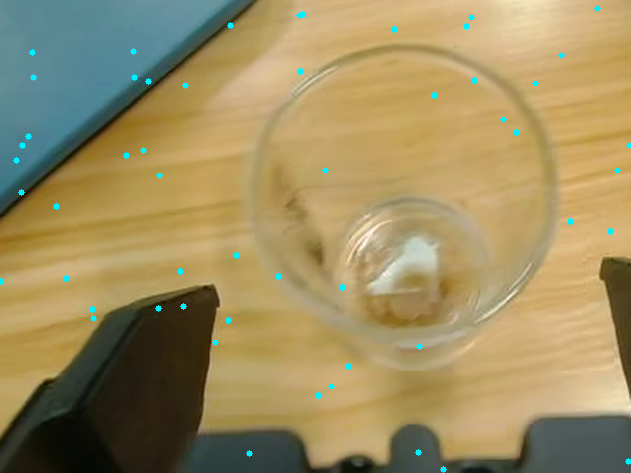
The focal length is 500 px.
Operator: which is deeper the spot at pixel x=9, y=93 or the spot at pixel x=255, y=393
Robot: the spot at pixel x=9, y=93
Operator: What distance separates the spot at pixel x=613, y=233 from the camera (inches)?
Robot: 7.1 inches
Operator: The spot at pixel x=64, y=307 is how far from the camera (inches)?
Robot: 8.6 inches
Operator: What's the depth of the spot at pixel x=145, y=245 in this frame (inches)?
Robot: 8.7 inches
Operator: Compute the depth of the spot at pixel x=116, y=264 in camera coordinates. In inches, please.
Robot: 8.7 inches
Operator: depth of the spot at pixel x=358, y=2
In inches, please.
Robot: 9.5 inches
